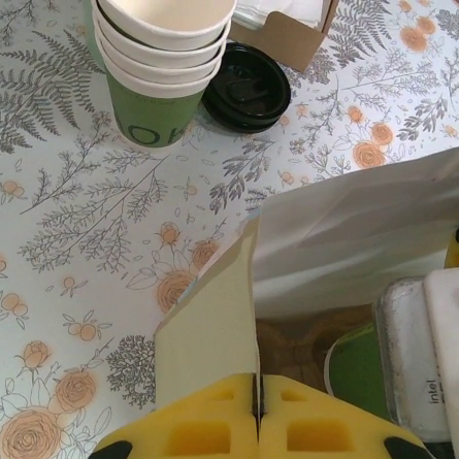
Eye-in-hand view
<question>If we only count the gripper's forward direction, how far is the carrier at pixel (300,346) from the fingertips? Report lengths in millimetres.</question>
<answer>182 millimetres.</answer>
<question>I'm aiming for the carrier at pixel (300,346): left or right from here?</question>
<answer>Right.</answer>
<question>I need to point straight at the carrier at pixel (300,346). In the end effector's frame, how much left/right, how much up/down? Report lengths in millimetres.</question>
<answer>37 millimetres right; 135 millimetres down.</answer>
